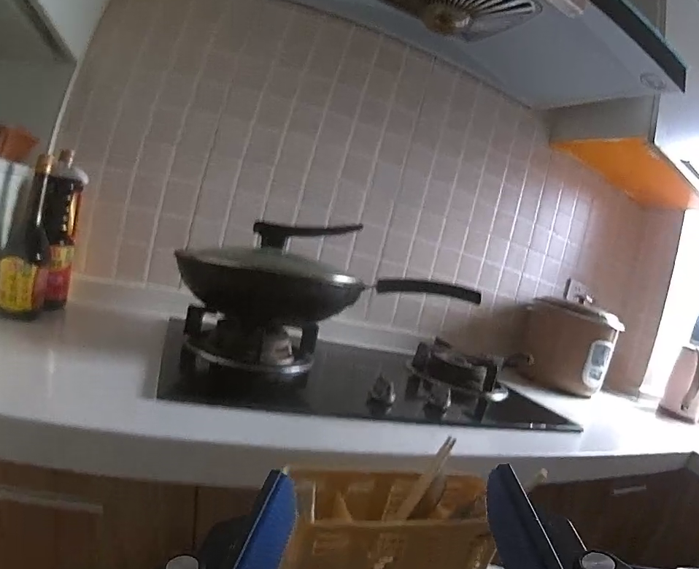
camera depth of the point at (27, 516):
34 cm.
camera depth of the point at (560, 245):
127 cm.
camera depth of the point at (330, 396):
60 cm.
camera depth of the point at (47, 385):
40 cm.
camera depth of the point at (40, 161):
59 cm.
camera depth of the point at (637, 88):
80 cm.
